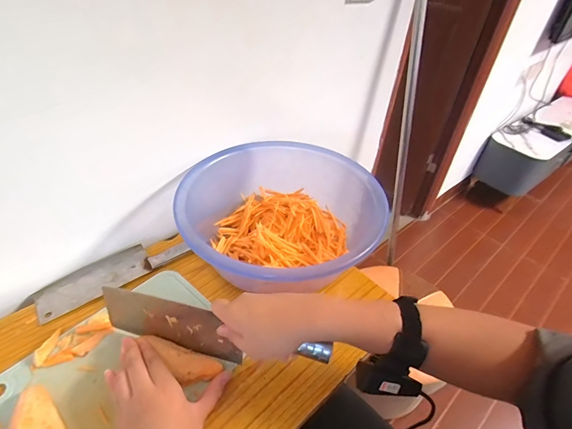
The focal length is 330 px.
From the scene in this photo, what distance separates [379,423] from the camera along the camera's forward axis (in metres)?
0.56

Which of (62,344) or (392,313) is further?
(62,344)

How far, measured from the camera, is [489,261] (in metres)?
1.83

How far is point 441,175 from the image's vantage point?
1.82 m

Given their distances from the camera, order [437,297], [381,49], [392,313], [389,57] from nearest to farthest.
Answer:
1. [392,313]
2. [381,49]
3. [389,57]
4. [437,297]

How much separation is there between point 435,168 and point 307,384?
5.297 ft

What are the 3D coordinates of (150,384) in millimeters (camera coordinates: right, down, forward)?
(-158, 199, 382)

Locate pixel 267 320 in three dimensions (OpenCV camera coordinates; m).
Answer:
(-0.021, 0.121, 0.375)

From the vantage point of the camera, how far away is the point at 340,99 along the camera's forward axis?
836mm

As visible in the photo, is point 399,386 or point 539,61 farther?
point 539,61

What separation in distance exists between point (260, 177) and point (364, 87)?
1.229 feet

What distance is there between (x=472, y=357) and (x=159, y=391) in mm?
345

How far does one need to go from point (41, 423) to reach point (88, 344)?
0.357 feet

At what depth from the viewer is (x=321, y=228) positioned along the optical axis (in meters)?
0.60

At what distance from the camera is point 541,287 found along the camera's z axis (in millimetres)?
1674

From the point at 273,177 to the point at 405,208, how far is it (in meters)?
1.35

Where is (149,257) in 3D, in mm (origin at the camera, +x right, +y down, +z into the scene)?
(-243, 77, 584)

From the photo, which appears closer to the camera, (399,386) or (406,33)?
(399,386)

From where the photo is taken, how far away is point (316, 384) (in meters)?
0.45

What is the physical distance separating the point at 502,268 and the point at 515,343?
5.698 ft

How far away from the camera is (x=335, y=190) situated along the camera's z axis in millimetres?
671

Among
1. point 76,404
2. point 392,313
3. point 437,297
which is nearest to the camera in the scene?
point 392,313

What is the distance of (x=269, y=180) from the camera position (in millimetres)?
733
